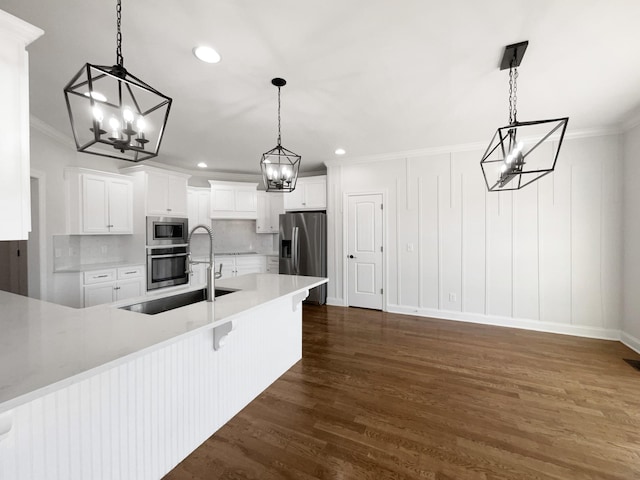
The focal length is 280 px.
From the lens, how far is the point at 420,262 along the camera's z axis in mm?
4461

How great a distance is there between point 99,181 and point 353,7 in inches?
166

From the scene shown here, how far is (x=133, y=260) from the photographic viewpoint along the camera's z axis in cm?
442

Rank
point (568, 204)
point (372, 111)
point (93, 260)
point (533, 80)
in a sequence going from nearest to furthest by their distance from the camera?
point (533, 80)
point (372, 111)
point (568, 204)
point (93, 260)

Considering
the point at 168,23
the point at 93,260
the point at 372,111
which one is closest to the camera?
the point at 168,23

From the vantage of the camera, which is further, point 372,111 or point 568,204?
point 568,204

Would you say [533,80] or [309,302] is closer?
[533,80]

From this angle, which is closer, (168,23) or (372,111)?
(168,23)

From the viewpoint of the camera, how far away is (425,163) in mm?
4391

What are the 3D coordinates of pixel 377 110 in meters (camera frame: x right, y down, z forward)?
(0.60, -1.35, 2.96)

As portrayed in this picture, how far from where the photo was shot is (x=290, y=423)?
1.99 meters

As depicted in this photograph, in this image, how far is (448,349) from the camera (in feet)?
10.5

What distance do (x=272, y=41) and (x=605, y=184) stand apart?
4.17 meters

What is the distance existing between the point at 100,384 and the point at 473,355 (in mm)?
3236

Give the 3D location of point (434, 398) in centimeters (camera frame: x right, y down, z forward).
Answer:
(92, 127, 228)

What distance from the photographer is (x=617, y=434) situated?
6.18ft

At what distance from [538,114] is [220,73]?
3.22m

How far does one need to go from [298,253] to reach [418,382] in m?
3.19

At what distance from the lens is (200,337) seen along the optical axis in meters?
1.82

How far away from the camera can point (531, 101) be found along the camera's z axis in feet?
8.98

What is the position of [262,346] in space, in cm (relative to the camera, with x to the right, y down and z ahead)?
(-49, 90, 241)

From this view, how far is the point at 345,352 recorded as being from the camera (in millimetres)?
3123

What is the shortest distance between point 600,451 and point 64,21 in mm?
4227
